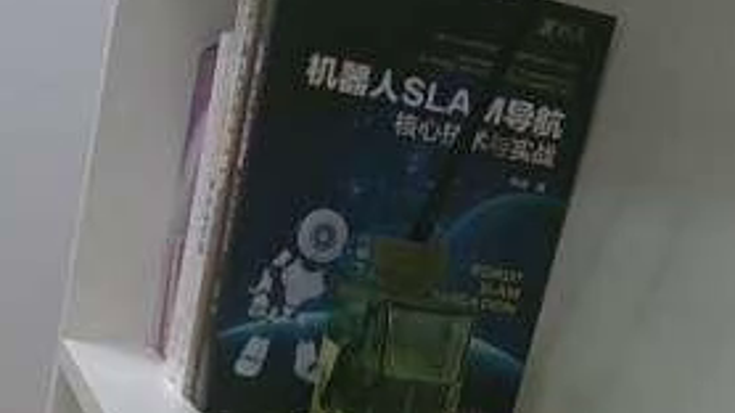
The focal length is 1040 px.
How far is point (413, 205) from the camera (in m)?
0.577
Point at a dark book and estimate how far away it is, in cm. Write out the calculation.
Position in the image: (376, 56)
Endpoints: (237, 170), (553, 248)
Size in the image = sqrt((553 - 237)^2 + (248 - 170)^2) = 325 px
Actual size ≈ 18.7 cm
Depth = focal length * actual size / size in the image = 1040 * 18.7 / 325 = 59.8 cm
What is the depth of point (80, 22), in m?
1.948
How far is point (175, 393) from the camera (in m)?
0.602
